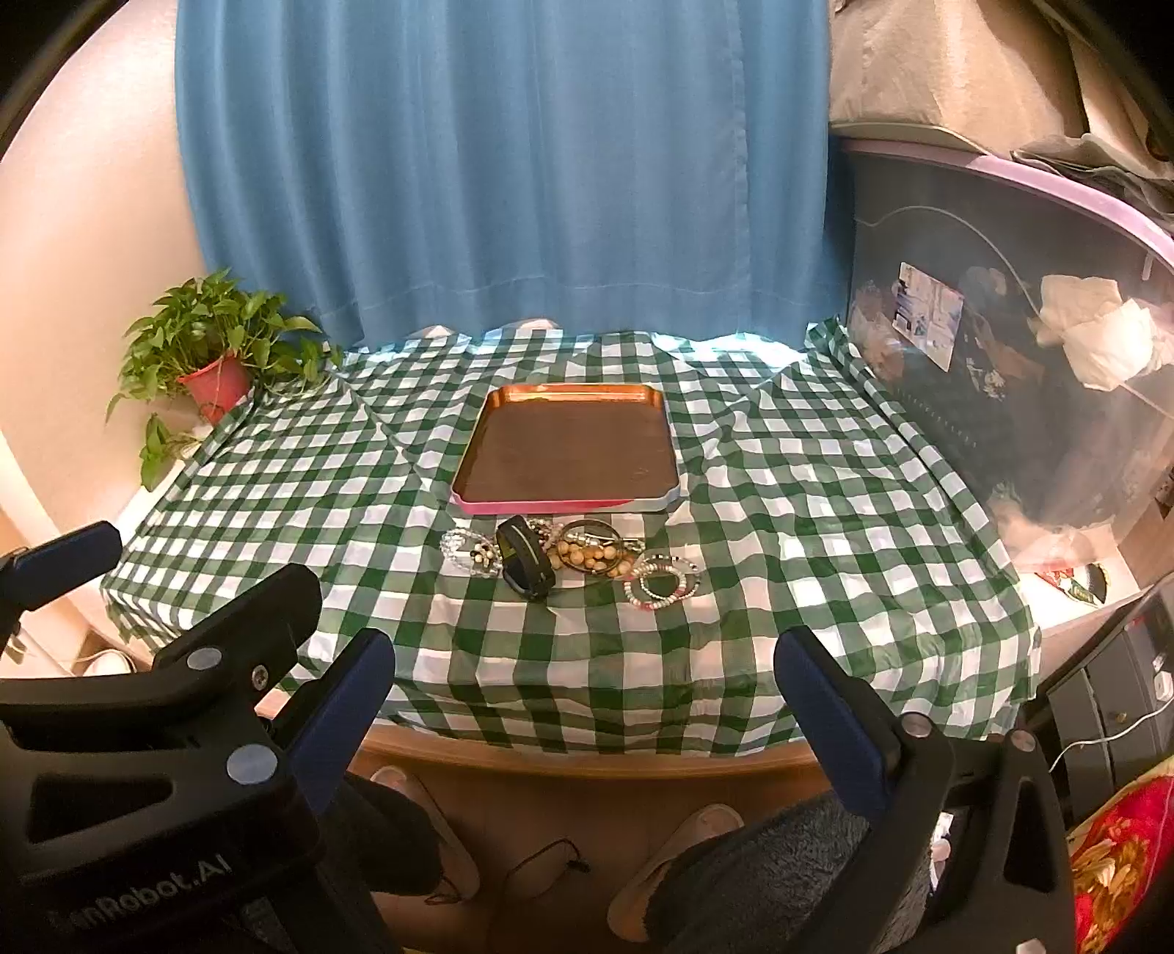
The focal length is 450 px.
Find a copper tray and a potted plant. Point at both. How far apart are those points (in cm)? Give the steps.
Copper tray: pixel (548, 448), depth ≈ 56.3 cm
Potted plant: pixel (213, 339), depth ≈ 57.0 cm
Offset across the image ≈ 66.4 cm
Depth offset = 57.0 - 56.3 = 0.7 cm
Straight-line distance = √(offset across the image² + depth offset²) = √(66.4² + 0.7²) = 66.4 cm
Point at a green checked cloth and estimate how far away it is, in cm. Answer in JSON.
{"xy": [817, 511], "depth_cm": 45.7}
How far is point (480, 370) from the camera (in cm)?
73.4
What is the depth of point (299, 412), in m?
0.68
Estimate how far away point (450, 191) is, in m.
0.60
